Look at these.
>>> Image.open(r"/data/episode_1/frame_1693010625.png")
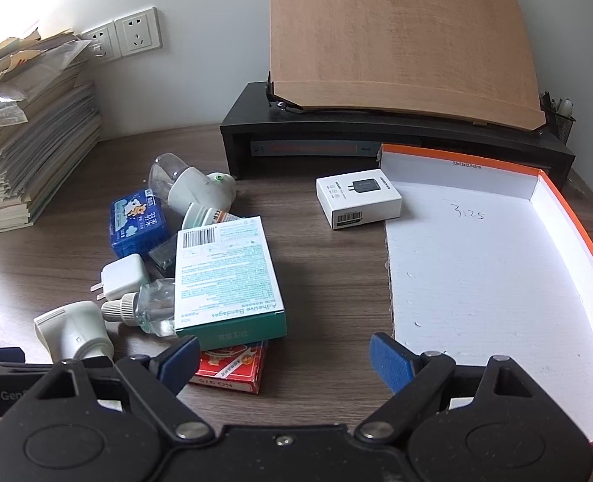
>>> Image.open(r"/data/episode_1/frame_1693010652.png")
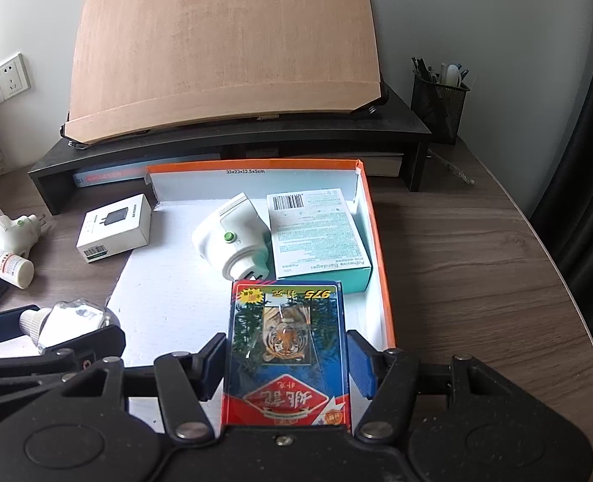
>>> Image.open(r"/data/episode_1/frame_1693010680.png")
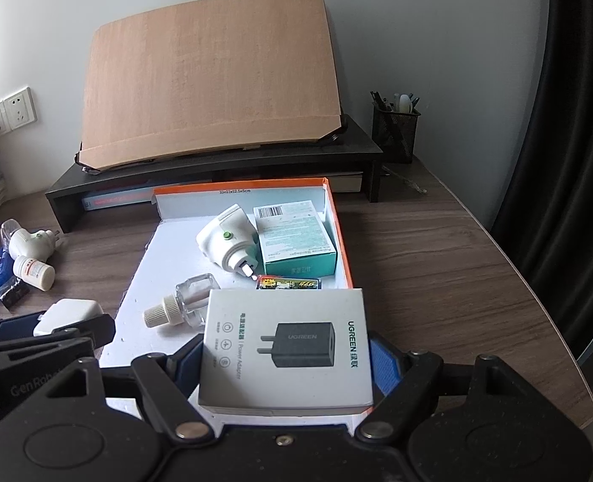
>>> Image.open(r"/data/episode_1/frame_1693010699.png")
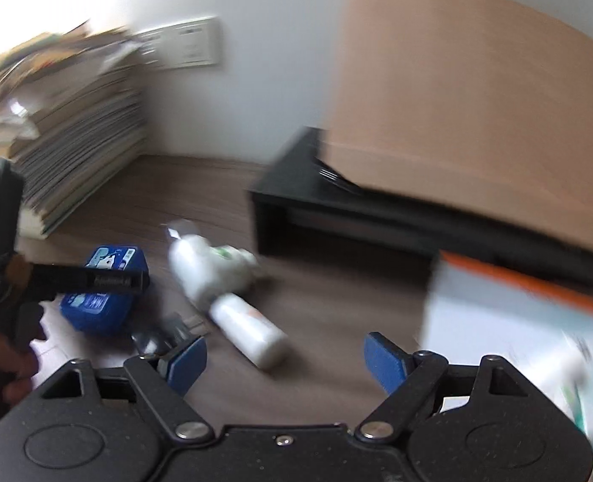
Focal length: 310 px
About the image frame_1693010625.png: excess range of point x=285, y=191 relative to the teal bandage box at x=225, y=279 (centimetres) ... 16.3
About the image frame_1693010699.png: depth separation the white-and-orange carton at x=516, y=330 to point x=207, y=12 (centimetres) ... 13.7
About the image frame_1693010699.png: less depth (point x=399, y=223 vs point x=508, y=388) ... point x=508, y=388
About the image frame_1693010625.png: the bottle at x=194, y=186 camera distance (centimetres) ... 29.0
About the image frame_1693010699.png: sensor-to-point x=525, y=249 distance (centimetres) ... 22.4
